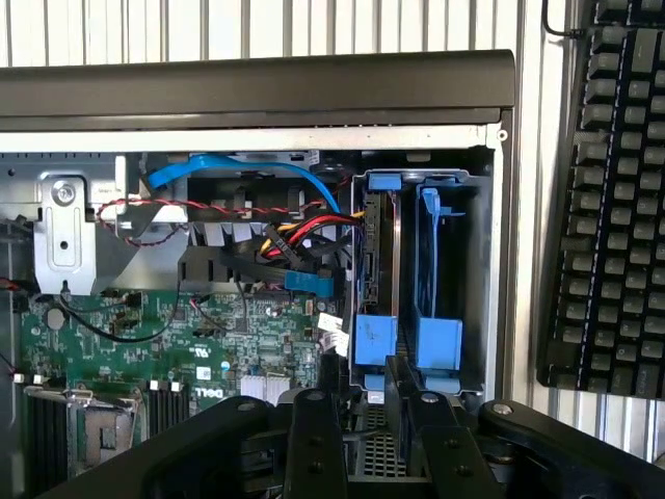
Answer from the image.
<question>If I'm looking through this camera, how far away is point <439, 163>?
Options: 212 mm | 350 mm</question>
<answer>212 mm</answer>
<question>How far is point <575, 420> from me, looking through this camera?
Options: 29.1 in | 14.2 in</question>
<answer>14.2 in</answer>
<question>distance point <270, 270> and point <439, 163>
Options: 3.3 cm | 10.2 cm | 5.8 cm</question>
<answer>10.2 cm</answer>
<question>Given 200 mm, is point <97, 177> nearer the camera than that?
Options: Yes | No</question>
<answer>No</answer>
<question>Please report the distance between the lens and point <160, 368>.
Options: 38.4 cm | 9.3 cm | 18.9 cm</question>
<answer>38.4 cm</answer>
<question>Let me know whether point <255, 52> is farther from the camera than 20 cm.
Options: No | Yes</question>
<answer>Yes</answer>
